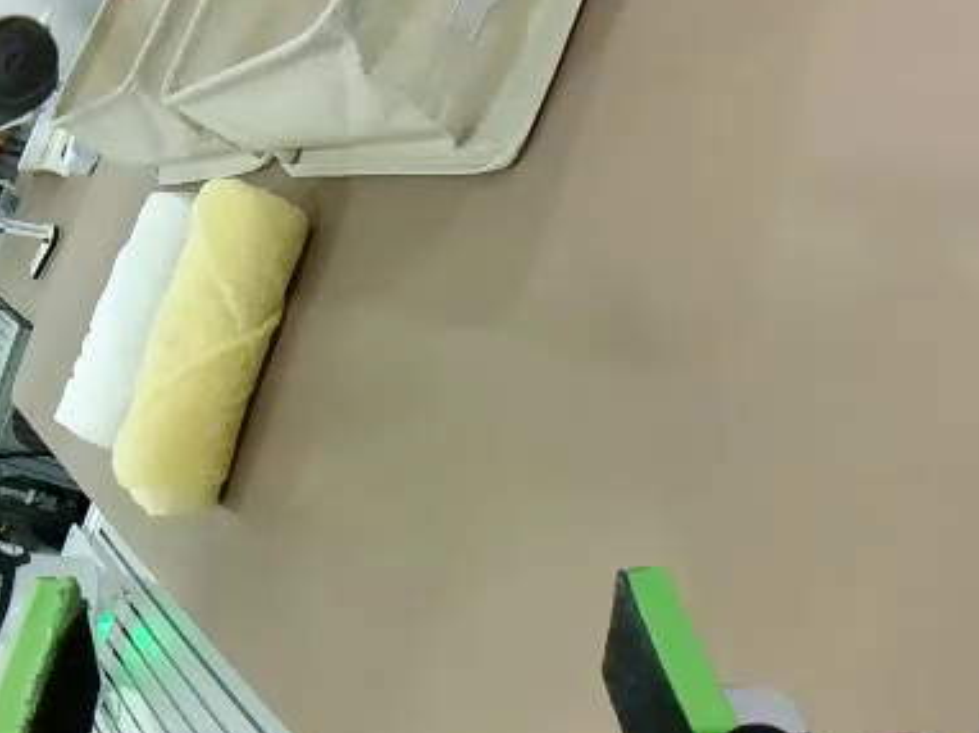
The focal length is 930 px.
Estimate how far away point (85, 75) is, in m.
0.906
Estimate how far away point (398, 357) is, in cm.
50.8
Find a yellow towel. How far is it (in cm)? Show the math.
Location: (224, 301)
Edge pixels: (151, 513), (260, 190)
Size in pixels = sqrt((260 - 151)**2 + (513 - 190)**2) = 341 px
Physical size ~ 22.1 cm
Depth = focal length * physical size / size in pixels = 930 * 22.1 / 341 = 60.3 cm
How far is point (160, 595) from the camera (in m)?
0.961
